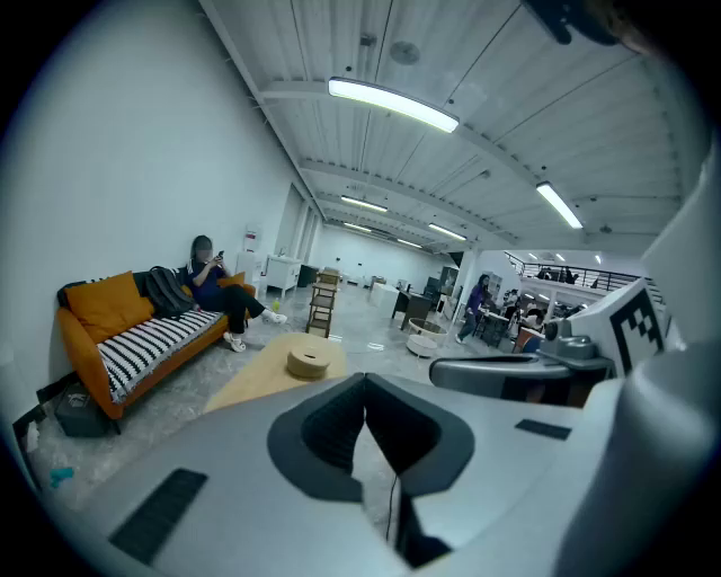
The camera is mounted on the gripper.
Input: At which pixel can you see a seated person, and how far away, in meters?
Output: (208, 283), 1.34 metres
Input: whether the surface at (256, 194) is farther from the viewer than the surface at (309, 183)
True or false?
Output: False
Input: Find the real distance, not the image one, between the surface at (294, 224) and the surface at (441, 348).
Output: ~4.64 metres
